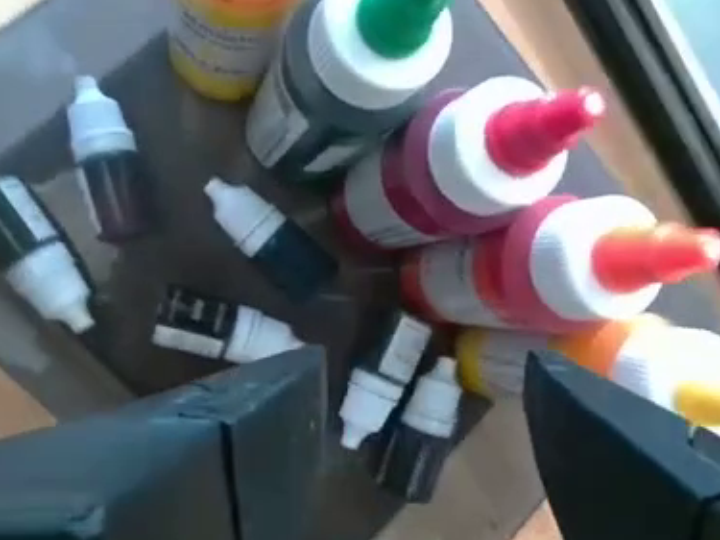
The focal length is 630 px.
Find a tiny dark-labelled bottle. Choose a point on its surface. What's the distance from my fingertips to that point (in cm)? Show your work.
Where the fingertips would meet: pixel (434, 371), depth: about 10.9 cm
Tiny dark-labelled bottle: pixel (108, 160), depth: about 19.0 cm
Forward = object depth - fingertip depth = 19.0 - 10.9 = 8.1 cm
Right of the fingertips: about -9.2 cm
Down from the fingertips: about -5.0 cm
Total distance = sqrt(forward^2 + right^2 + down^2) = sqrt(8.1^2 + (-9.2)^2 + (-5.0)^2) = 13.2 cm
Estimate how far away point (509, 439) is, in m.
0.239
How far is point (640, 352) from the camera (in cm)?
14.5
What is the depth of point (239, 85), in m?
0.193
